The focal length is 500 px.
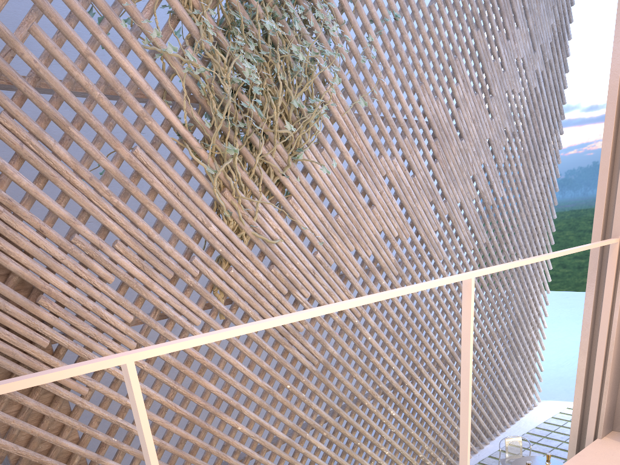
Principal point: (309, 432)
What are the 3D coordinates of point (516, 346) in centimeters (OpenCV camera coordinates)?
(193, -81, 467)

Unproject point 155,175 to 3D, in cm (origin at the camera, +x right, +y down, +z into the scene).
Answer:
(-56, -94, 182)

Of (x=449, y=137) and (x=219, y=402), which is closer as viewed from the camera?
(x=219, y=402)

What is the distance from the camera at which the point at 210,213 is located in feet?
6.58

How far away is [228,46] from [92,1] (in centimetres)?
50

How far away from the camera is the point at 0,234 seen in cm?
152

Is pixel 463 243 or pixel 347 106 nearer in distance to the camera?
pixel 347 106

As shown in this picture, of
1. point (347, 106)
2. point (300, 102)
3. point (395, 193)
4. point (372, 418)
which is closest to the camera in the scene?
point (300, 102)

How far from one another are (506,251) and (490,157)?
741mm

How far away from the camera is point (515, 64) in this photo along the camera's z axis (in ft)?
11.5

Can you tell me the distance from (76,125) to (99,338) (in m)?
0.70

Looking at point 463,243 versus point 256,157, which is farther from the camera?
point 463,243

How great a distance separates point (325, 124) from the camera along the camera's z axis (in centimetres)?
236

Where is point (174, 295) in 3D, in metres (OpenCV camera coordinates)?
(-0.53, -0.54, 1.97)

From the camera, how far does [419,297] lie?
10.5ft

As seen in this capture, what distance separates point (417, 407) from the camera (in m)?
3.47

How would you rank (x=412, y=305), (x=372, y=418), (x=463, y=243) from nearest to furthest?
(x=412, y=305) → (x=463, y=243) → (x=372, y=418)

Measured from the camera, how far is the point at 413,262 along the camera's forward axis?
319 cm

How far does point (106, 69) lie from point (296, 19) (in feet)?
3.19

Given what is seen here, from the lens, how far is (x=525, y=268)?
431cm

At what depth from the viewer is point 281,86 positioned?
204 centimetres

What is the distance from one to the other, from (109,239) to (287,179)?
1.45 m

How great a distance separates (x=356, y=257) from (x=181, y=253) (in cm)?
134
